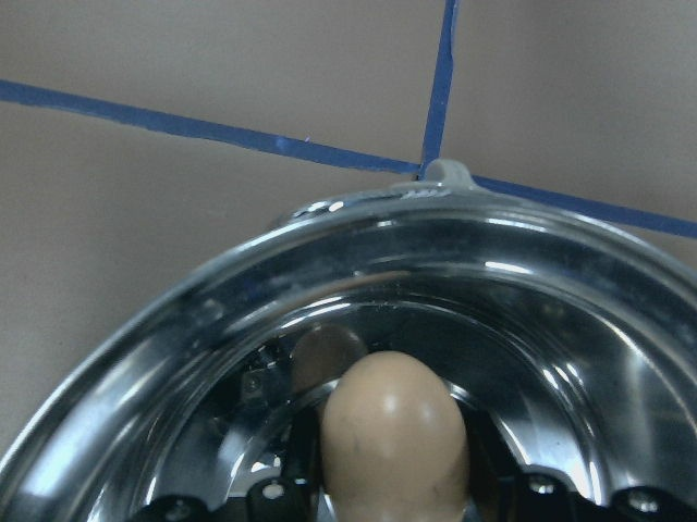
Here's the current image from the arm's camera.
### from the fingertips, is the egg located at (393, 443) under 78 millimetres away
yes

